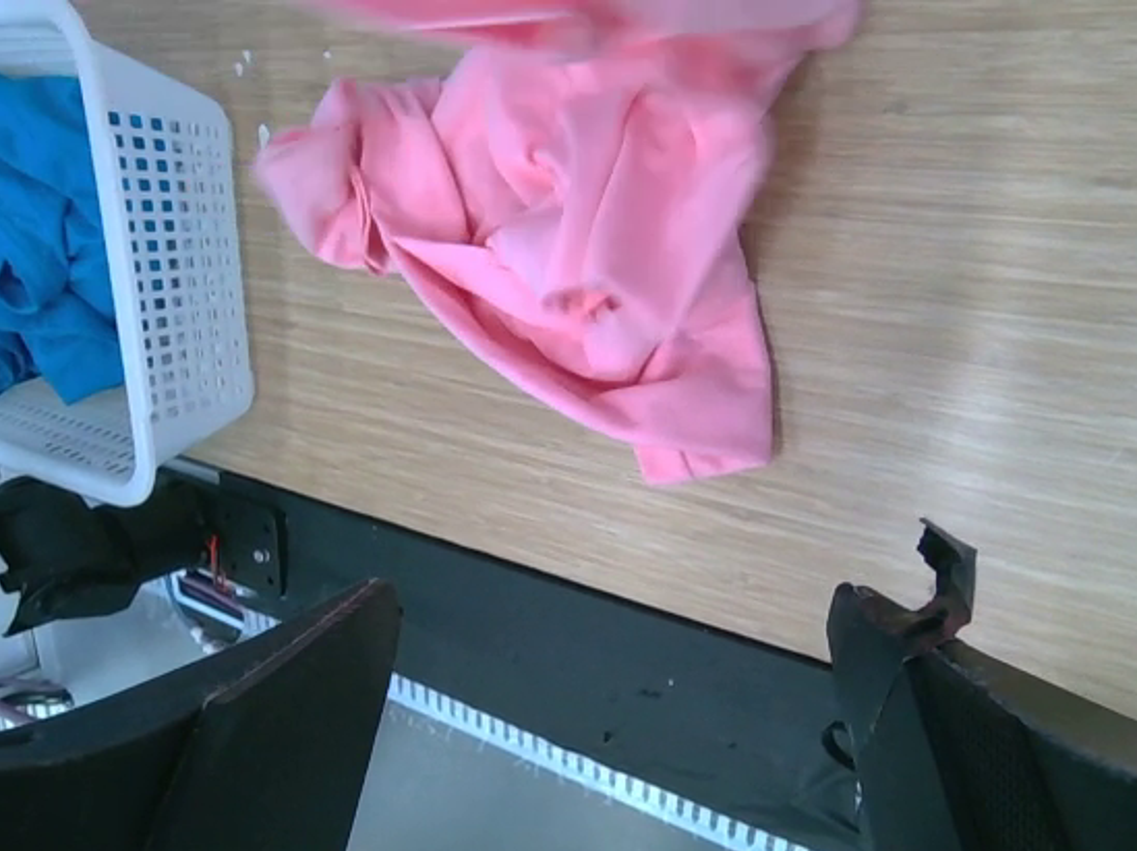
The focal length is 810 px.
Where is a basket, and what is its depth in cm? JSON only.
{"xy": [158, 135], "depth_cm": 42.6}
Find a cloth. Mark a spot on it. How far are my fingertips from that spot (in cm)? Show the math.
Where the fingertips would meet: at (609, 594), depth ≈ 14.9 cm
Cloth: at (34, 274), depth ≈ 50.9 cm
Forward = object depth - fingertip depth = 50.9 - 14.9 = 36.0 cm
Right of the fingertips ≈ -37.2 cm
Down from the fingertips ≈ -15.9 cm
Total distance = √(forward² + right² + down²) = √(36.0² + (-37.2)² + (-15.9)²) = 54.2 cm
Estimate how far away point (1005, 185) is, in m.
0.301
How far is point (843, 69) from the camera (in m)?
0.317
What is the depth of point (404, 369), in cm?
47.2
